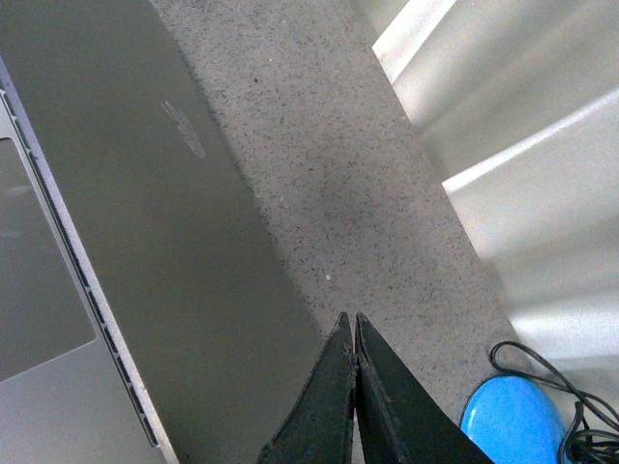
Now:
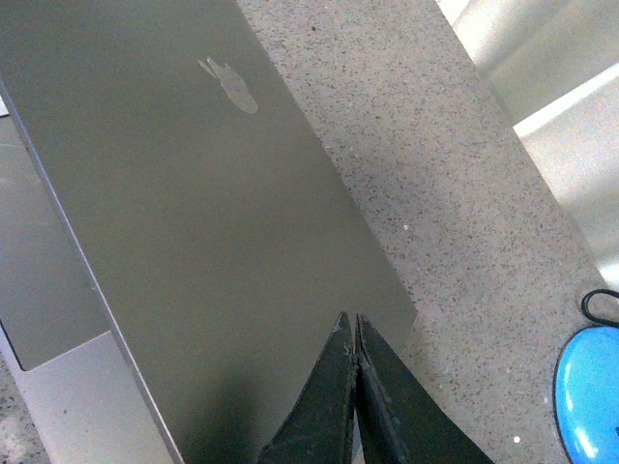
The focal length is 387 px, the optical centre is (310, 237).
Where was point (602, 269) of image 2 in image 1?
[513, 320]
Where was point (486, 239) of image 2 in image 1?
[405, 290]
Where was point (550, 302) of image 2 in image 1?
[462, 351]
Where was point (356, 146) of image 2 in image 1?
[286, 196]
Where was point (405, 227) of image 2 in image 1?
[327, 277]
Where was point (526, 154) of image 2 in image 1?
[452, 209]
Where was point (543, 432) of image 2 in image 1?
out of view
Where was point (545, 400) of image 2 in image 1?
hidden
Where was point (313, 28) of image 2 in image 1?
[256, 80]
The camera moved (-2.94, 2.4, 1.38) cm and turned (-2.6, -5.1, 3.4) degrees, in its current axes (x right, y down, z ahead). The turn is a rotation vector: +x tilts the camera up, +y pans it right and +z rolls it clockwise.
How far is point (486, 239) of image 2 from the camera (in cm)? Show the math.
In image 1: (405, 290)
Lens distortion: small
Without the rotation = (405, 290) rotated by (2.6, 5.1, -3.4) degrees = (444, 267)
Parallax in x = 444 - 486 = -42 px
Pixels from centre = 444 - 310 = 134 px
Depth = (focal length * move right - pixels from centre * move ahead) / parallax = (387 * (-2.94) - 134 * 1.38) / (-42) = (-1137.78 - 184.92) / (-42) = -1322.7 / (-42) = 31.5 cm
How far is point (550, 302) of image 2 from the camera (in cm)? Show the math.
In image 1: (462, 351)
Lens distortion: small
Without the rotation = (462, 351) rotated by (2.6, 5.1, -3.4) degrees = (507, 326)
Parallax in x = 507 - 550 = -43 px
Pixels from centre = 507 - 310 = 197 px
Depth = (focal length * move right - pixels from centre * move ahead) / parallax = (387 * (-2.94) - 197 * 1.38) / (-43) = (-1137.78 - 271.86) / (-43) = -1409.64 / (-43) = 32.8 cm
